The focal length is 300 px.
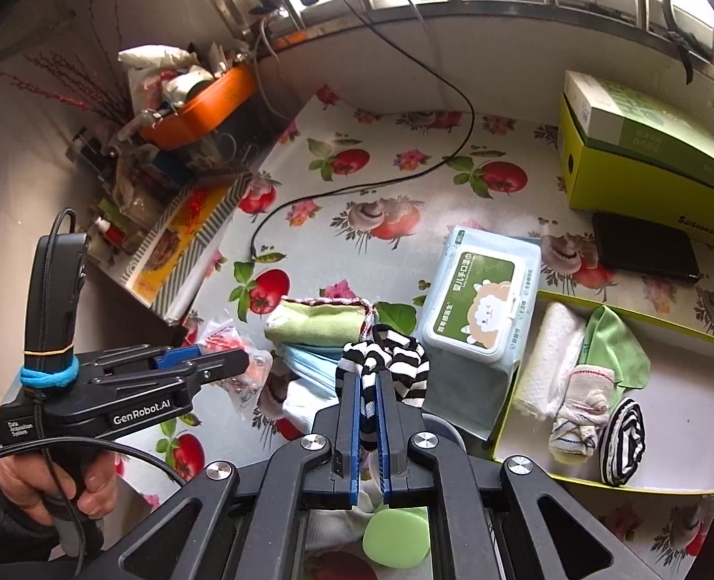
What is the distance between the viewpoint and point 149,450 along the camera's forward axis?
32.9 centimetres

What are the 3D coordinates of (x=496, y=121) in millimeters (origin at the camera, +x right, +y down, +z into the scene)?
(230, -284, 415)

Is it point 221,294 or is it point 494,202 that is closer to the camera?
point 494,202

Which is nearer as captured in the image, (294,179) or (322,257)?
(322,257)

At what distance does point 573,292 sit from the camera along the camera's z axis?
256mm

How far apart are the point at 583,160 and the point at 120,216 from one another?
38.00 inches

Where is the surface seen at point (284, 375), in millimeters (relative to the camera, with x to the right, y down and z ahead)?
(-81, 95, 323)

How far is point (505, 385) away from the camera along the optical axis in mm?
195

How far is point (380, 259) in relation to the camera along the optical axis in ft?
1.17

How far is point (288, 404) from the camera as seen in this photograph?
0.850 ft

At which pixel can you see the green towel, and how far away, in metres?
[316,324], 0.288 metres

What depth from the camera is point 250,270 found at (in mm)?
426

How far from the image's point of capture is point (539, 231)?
303 millimetres

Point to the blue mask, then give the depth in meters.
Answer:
(314, 363), 0.274 meters

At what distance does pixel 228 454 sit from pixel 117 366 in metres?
0.20

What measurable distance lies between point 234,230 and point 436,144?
350mm

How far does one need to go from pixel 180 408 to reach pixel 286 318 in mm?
173

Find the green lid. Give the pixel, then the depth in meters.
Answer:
[398,534], 0.160 meters

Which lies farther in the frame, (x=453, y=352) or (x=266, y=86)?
(x=266, y=86)

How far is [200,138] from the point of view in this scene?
1.618 ft
